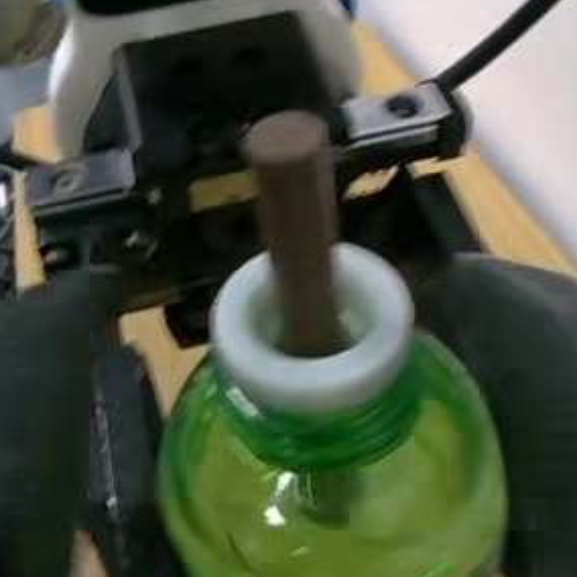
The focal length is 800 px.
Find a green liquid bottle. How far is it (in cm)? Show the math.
Position in the image: (334, 504)
Edges: (159, 468), (500, 468)
Size in the image = 500 − 159 = 341 px
Physical size ≈ 4.0 cm
Distance from the camera = focal length × physical size ÷ size in the image = 800 × 4.0 ÷ 341 = 9.4 cm
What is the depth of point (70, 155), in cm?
16.3
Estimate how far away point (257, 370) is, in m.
0.08
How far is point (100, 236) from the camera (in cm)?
13.4
